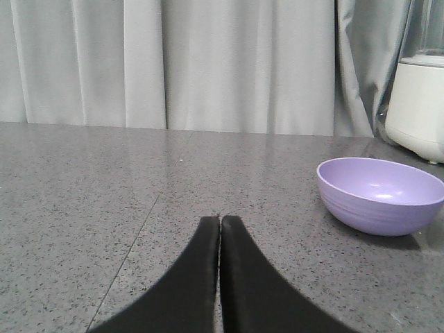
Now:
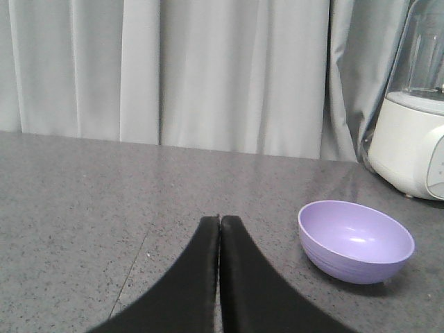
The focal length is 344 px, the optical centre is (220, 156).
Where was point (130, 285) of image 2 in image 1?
[139, 244]
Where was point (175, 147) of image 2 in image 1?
[182, 130]
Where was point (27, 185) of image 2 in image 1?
[31, 164]
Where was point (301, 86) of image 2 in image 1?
[310, 59]
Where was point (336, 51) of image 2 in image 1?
[345, 18]
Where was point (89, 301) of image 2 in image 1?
[95, 259]
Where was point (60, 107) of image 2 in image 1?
[64, 96]
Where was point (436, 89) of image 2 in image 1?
out of view
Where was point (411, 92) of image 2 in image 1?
[427, 52]
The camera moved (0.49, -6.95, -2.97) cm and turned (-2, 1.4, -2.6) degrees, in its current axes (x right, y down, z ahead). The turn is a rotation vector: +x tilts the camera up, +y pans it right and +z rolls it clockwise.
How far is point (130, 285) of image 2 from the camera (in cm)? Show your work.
In image 1: (139, 244)
Lens distortion: small
Without the rotation = (139, 244) rotated by (2, -1.4, 2.6) degrees = (127, 228)
Parallax in y = 228 − 285 = -57 px
Pixels from centre = 228 − 156 = 72 px
Depth = (focal length × move down − pixels from centre × move ahead) ÷ parallax = (344 × (-6.95) − 72 × (-2.97)) ÷ (-57) = (-2390.8 − (-213.84)) ÷ (-57) = -2176.96 ÷ (-57) = 38.2 cm
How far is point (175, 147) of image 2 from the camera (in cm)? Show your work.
In image 1: (182, 130)
Lens distortion: small
Without the rotation = (182, 130) rotated by (2, -1.4, 2.6) degrees = (175, 116)
Parallax in y = 116 − 147 = -31 px
Pixels from centre = 116 − 156 = -40 px
Depth = (focal length × move down − pixels from centre × move ahead) ÷ parallax = (344 × (-6.95) − (-40) × (-2.97)) ÷ (-31) = (-2390.8 − 118.8) ÷ (-31) = -2509.6 ÷ (-31) = 81.0 cm
